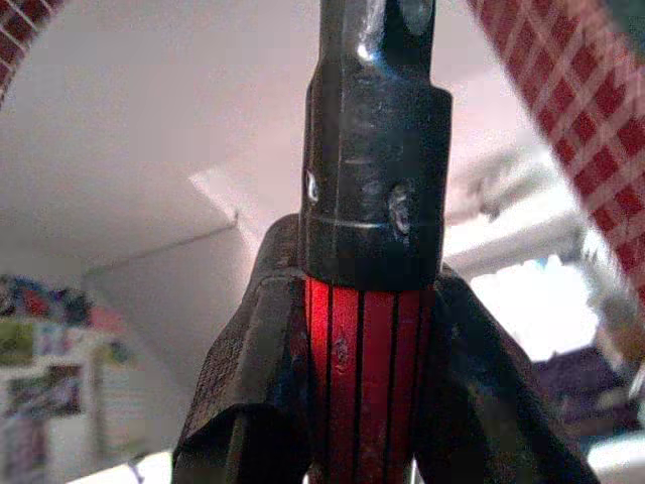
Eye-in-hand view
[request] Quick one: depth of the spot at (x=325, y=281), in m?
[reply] about 0.063 meters
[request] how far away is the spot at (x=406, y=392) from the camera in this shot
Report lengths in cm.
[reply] about 6.4 centimeters
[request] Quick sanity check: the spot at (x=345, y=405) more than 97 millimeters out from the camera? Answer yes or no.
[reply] no
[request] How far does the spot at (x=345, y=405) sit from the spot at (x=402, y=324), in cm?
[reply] about 1.7 centimeters
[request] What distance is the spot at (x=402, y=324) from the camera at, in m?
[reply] about 0.060 meters
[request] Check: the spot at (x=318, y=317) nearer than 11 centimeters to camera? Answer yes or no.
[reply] yes
